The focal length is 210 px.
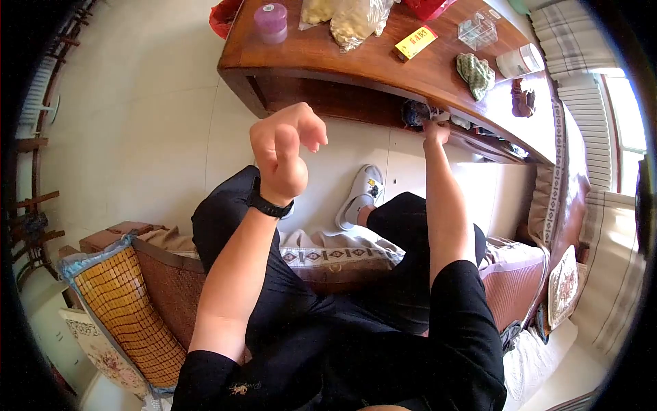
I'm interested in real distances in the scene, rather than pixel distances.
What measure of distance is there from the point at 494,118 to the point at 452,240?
17.15 inches

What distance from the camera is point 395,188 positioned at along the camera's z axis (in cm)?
90.6

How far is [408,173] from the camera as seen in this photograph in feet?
2.905

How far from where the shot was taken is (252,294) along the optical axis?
11.76 inches

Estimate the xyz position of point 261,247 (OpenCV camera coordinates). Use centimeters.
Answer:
(-9.2, 5.5, 27.2)

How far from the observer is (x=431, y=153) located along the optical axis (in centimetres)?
47.0

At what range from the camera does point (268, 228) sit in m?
0.260

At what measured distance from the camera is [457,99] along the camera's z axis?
16.17 inches

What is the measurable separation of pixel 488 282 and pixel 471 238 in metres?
0.576

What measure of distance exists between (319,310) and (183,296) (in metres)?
0.378

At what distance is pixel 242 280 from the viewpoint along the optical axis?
0.271 meters

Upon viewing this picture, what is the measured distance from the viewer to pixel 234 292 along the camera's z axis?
0.270 m

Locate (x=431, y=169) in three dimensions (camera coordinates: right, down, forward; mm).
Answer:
(243, -89, 457)

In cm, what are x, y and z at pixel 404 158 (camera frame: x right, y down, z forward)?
(33.1, -21.6, 88.0)

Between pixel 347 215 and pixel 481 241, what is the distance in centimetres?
52.5

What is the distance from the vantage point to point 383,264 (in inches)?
24.39
